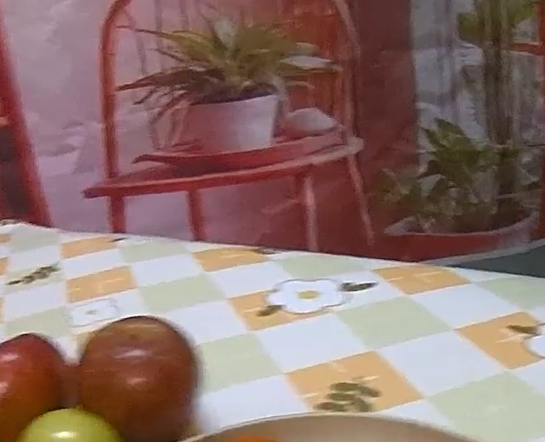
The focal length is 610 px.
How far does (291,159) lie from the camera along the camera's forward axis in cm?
102.5

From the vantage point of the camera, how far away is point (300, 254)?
507mm

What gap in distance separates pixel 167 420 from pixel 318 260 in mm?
251

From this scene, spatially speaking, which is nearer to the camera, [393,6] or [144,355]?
[144,355]

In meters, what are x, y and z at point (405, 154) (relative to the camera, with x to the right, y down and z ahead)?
(0.237, -0.126, 1.085)

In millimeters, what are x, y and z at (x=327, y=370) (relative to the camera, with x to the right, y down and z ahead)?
(30, 82, 331)

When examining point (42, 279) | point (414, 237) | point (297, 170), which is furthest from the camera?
point (414, 237)

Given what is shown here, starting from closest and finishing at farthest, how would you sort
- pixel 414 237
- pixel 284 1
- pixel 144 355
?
1. pixel 144 355
2. pixel 284 1
3. pixel 414 237

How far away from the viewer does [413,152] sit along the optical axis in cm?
109.0

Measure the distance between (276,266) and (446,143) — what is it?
72.1 centimetres

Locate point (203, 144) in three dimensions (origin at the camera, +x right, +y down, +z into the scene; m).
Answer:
(-0.109, -0.124, 0.977)

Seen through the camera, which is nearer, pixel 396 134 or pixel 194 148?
pixel 194 148

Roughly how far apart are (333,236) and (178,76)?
1.275ft

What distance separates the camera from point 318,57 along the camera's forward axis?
0.988 metres

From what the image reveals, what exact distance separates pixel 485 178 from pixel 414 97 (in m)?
0.224

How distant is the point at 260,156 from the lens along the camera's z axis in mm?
1009

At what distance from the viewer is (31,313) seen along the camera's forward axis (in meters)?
0.447

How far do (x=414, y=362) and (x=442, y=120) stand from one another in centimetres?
83.4

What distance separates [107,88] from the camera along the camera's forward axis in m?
0.906

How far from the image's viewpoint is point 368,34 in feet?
3.289

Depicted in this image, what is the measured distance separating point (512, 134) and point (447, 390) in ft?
3.109

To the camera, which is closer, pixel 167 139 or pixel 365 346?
pixel 365 346

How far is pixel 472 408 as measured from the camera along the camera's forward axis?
0.284m
